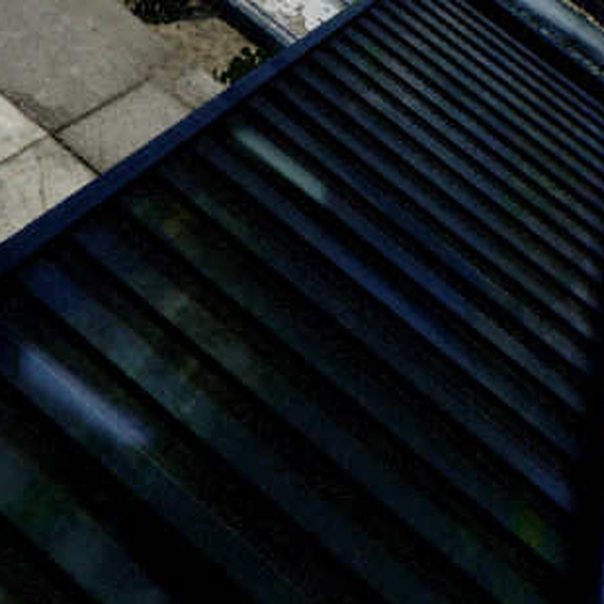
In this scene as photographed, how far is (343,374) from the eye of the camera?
2.63 meters

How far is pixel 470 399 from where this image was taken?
299 cm

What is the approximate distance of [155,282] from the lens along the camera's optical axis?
236cm

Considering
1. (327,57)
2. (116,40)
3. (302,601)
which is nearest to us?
(302,601)

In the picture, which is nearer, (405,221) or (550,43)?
(405,221)

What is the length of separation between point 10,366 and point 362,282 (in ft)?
5.51

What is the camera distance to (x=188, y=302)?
7.86ft

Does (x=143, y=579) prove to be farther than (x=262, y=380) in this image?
No

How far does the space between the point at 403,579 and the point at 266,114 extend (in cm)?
232

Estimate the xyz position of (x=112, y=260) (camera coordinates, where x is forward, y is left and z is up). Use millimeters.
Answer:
(2300, 733, 158)

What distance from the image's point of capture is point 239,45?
9698mm

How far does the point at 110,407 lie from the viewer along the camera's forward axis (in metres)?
2.01

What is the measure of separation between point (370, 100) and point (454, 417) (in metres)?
2.17

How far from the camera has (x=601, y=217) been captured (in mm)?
4841

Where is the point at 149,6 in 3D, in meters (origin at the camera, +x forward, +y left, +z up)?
(9.01, 2.34, 4.50)

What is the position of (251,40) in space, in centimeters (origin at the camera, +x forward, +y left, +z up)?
(999, 87, 429)

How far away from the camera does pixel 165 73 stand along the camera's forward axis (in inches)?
315

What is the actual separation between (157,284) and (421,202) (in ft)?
6.12

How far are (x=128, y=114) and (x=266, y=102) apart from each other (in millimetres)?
4346

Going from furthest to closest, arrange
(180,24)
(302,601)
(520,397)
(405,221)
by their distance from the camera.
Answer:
(180,24), (405,221), (520,397), (302,601)

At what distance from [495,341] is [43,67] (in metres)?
6.09

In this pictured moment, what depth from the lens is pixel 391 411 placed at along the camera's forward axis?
267cm

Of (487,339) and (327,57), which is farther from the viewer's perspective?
(327,57)
